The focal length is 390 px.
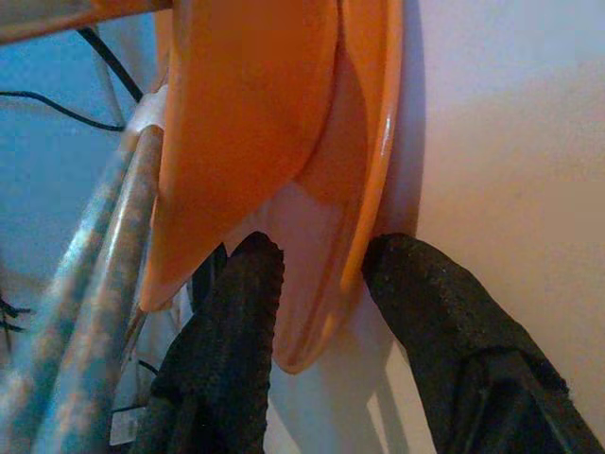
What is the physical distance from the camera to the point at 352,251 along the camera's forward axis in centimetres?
10.1

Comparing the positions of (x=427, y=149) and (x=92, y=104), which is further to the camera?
(x=92, y=104)

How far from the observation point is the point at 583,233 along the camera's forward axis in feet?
0.218

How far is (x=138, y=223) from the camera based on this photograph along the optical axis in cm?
8.0

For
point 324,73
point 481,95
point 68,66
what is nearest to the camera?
point 481,95

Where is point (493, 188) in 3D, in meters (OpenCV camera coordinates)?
(0.038, -0.009, 0.078)

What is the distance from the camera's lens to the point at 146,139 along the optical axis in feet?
0.291

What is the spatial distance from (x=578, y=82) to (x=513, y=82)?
0.012 m

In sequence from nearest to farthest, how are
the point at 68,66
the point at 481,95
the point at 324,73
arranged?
the point at 481,95 < the point at 324,73 < the point at 68,66

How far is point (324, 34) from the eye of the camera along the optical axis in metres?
0.100

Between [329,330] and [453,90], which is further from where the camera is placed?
[329,330]

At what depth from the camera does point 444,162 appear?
8.8 centimetres

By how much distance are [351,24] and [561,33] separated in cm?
5.1

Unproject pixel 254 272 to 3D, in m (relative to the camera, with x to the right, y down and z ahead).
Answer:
(-0.011, 0.009, 0.080)

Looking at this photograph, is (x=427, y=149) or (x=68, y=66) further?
(x=68, y=66)

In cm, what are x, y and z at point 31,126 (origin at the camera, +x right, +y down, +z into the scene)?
(-21.7, -8.2, 29.7)

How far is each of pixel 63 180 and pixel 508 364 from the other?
362mm

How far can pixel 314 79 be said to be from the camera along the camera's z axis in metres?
0.106

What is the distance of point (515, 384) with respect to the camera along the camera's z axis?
0.060 m

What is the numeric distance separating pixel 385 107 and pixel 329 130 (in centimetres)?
3.0

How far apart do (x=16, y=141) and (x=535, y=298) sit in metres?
0.364

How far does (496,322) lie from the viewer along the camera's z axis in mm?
67

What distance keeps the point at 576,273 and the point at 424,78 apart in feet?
0.173
